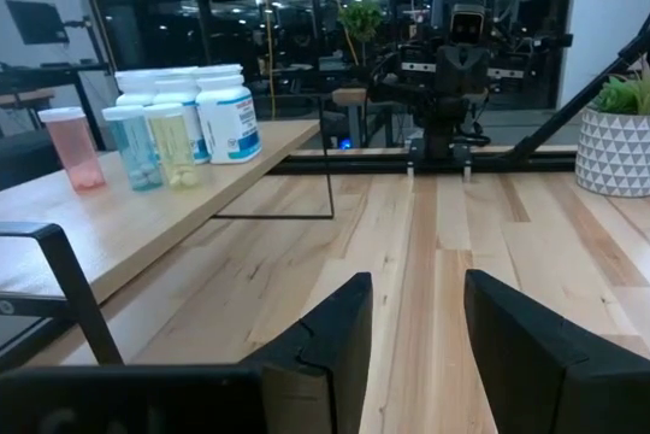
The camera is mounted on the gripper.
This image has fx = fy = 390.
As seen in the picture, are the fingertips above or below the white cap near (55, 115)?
below
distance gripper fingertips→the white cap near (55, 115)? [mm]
approximately 324 mm
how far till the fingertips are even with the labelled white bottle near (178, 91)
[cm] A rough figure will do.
approximately 27 cm
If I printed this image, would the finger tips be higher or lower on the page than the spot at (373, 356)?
higher
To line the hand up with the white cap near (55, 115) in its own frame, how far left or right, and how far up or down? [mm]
left: 253 mm, then up: 32 mm
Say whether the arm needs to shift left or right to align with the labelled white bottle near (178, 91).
left
